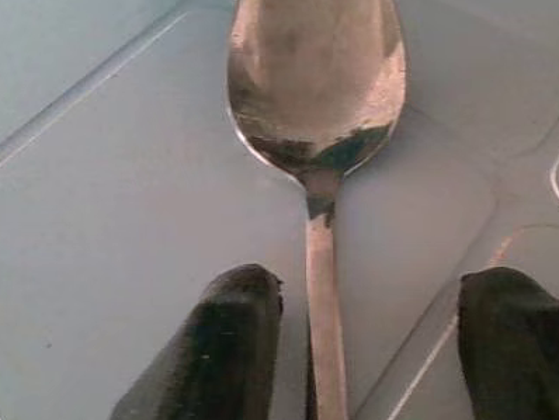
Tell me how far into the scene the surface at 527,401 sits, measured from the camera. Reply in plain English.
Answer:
From the viewpoint of this photo, the surface at 527,401 is 0.072 metres away.
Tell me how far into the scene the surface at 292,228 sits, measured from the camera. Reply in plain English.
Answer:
From the viewpoint of this photo, the surface at 292,228 is 0.114 metres away.
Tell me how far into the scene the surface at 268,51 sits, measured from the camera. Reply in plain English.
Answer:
From the viewpoint of this photo, the surface at 268,51 is 0.126 metres away.
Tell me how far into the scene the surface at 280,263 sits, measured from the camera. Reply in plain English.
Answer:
From the viewpoint of this photo, the surface at 280,263 is 0.110 metres away.
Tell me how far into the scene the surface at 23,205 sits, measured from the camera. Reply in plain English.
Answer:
From the viewpoint of this photo, the surface at 23,205 is 0.128 metres away.
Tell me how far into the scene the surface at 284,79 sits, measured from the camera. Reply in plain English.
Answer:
From the viewpoint of this photo, the surface at 284,79 is 0.126 metres away.
